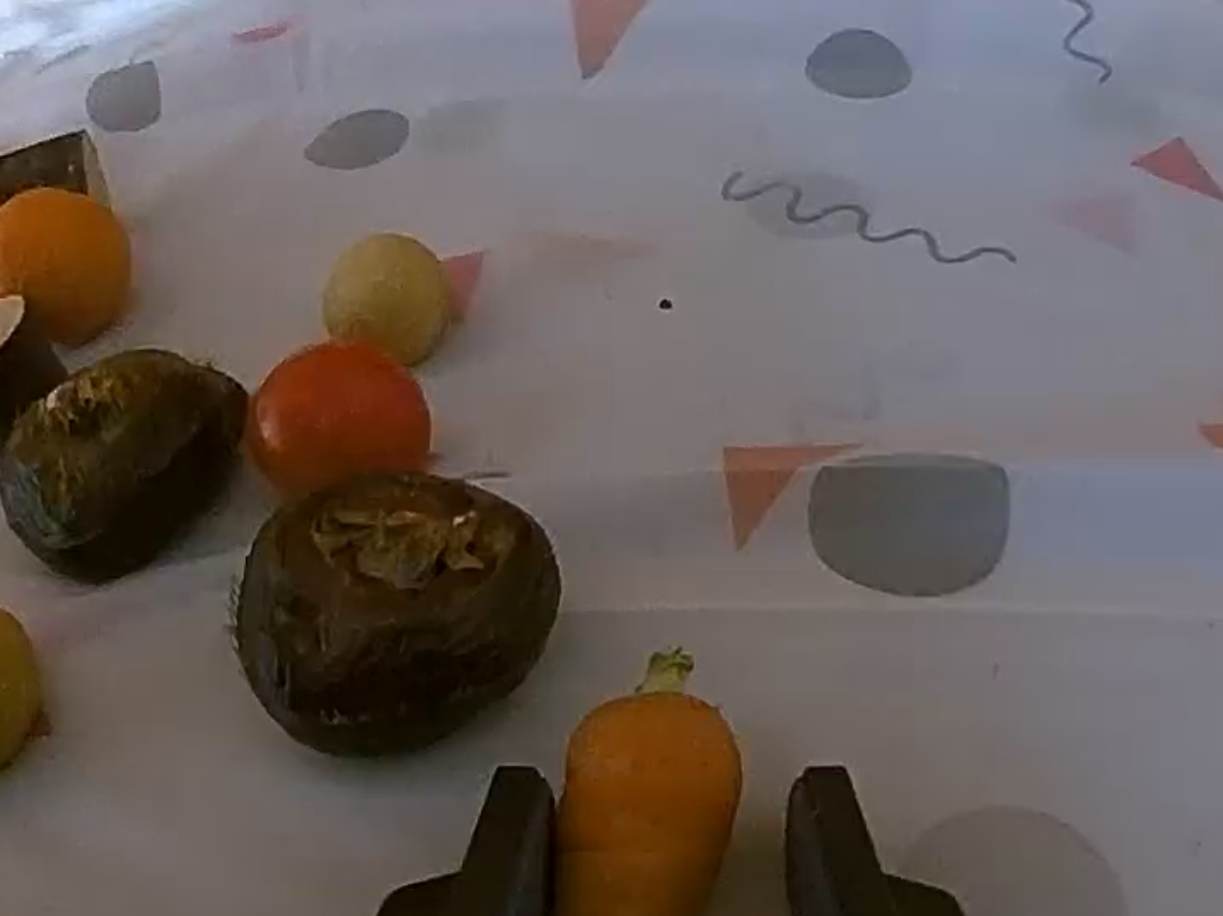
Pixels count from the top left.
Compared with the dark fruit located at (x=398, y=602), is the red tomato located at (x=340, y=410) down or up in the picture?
Up.
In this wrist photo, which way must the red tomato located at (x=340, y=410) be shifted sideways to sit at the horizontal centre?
Right.
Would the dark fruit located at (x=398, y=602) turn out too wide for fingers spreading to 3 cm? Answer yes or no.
Yes.
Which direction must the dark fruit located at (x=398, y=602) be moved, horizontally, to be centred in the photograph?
Right.
